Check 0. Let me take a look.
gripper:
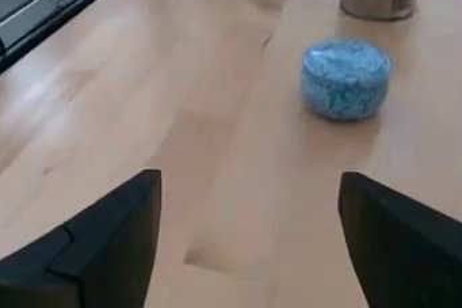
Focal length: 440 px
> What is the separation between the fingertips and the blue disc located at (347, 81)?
8 inches away.
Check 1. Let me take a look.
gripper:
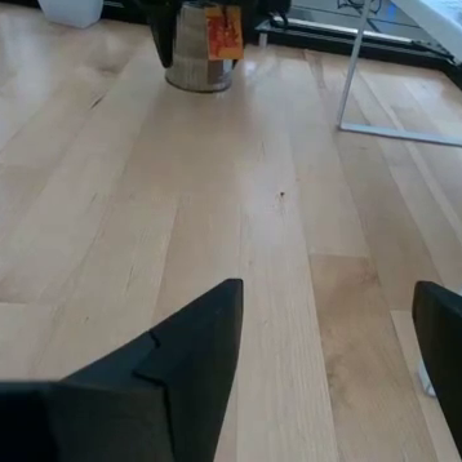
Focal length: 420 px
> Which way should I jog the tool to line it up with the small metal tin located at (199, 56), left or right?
The small metal tin located at (199, 56)? left.
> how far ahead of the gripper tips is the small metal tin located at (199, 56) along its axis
15 inches more.
